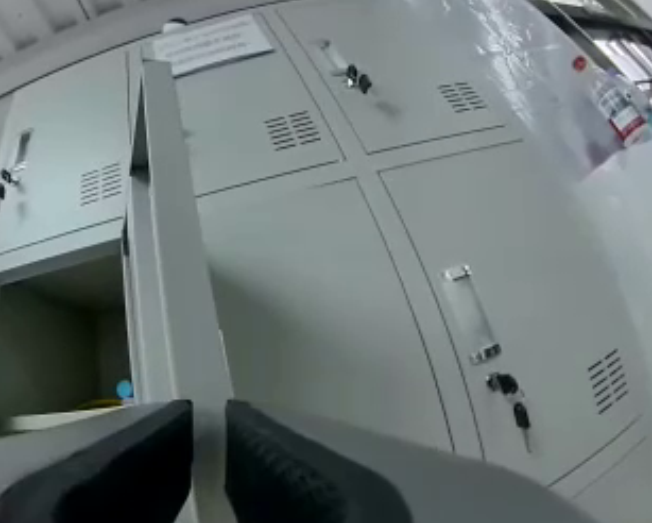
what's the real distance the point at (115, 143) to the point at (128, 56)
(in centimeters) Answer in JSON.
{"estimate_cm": 25.0}
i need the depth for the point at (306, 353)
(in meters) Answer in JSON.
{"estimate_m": 0.327}
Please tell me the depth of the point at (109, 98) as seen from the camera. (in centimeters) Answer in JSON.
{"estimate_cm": 43.0}
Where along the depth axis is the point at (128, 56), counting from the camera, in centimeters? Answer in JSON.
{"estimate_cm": 47.8}
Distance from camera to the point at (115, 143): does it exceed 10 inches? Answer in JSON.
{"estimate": true}
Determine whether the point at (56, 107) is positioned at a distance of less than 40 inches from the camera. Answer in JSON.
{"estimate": true}
